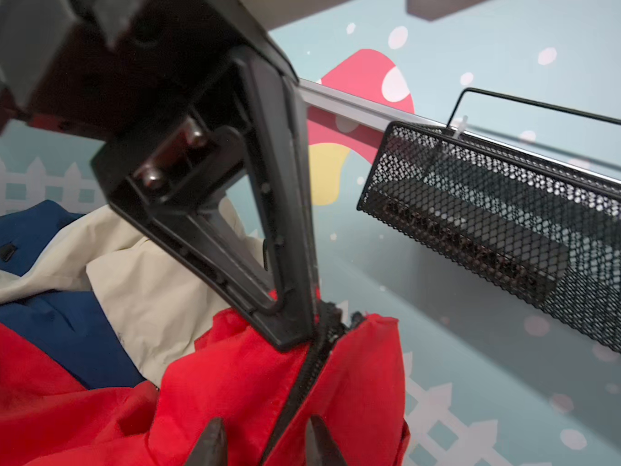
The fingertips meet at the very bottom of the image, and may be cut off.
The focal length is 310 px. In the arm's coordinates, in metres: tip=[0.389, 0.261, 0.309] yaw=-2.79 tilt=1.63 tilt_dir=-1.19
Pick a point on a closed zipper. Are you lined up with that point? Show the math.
Closed zipper: pixel (305, 375)
Where the gripper would land if lowered straight down: (262, 454)
Offset right in the image: about 0.007 m
Offset up in the image: about 0.012 m
Image right, in the arm's axes = (cos(yaw), sin(yaw)) = (cos(-2.79), sin(-2.79)) = (-0.939, -0.344)
Image up, in the arm's axes = (-sin(yaw), cos(yaw)) = (0.344, -0.939)
Move = offset right * image right + offset up * image up = 0.007 * (-0.939, -0.344) + 0.012 * (0.344, -0.939) = (-0.002, -0.014) m
Goal = tip + move = (0.389, 0.261) + (-0.002, -0.014) = (0.387, 0.247) m
Distance to move = sqrt((-0.002)^2 + (-0.014)^2) = 0.014 m
Lined up (within 0.02 m)? 0.014 < 0.02, so yes
